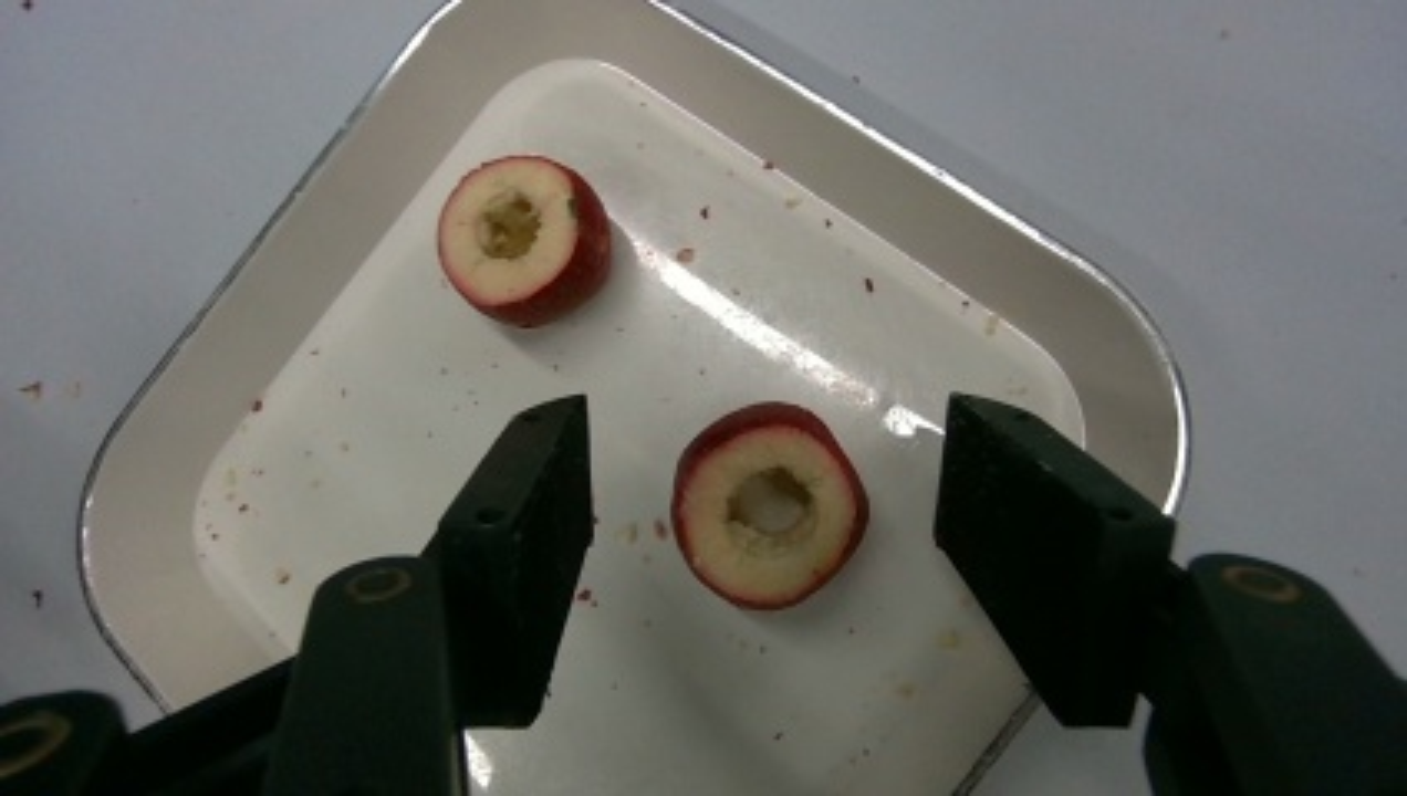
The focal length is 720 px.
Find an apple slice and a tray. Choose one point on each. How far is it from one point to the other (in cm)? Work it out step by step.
Apple slice: at (525, 223), depth: about 12.7 cm
Tray: at (834, 286), depth: about 12.8 cm
Offset across the image: about 5.6 cm
Depth offset = 12.8 - 12.7 = 0.1 cm
Distance = sqrt(offset across the image^2 + depth offset^2) = sqrt(5.6^2 + 0.1^2) = 5.6 cm
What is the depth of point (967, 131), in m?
0.130
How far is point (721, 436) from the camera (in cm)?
10.8
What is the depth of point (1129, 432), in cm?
10.7
